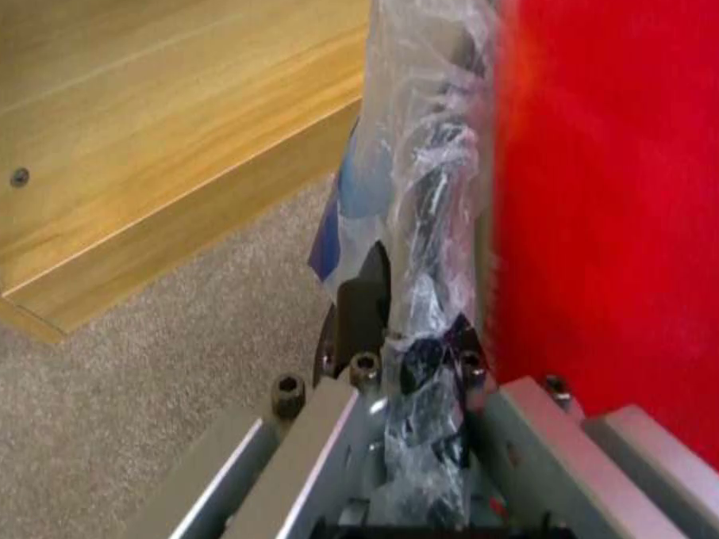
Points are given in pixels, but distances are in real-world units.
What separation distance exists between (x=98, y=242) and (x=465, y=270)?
0.306 metres

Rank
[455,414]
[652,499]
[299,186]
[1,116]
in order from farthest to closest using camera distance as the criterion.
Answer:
[299,186] > [1,116] > [455,414] > [652,499]

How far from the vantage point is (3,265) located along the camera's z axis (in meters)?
0.287

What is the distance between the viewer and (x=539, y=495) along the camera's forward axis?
80 millimetres

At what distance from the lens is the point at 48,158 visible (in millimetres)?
316

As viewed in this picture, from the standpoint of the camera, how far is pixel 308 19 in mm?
407

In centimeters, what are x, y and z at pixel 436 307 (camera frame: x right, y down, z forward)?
(2.1, 0.8, 10.9)

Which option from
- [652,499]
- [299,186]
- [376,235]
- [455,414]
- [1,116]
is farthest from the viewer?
[299,186]

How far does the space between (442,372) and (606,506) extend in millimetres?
45

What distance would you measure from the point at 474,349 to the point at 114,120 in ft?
1.165

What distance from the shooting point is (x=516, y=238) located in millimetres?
127

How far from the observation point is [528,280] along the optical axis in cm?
12.9

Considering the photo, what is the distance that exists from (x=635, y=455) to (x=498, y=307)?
6.5 cm

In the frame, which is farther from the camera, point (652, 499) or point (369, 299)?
point (369, 299)

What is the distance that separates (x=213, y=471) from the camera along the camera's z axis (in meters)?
0.073

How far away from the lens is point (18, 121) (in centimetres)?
32.1

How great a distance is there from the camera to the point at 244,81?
1.214 ft

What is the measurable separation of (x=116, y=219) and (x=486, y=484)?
0.322 meters

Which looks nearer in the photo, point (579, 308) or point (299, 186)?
point (579, 308)

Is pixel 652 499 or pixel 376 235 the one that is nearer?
pixel 652 499

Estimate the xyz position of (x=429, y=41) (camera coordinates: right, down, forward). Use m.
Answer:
(0.021, -0.050, 0.115)

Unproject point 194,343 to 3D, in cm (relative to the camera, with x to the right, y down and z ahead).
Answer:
(-16.5, 5.5, 38.3)

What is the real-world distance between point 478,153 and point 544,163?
0.020 metres
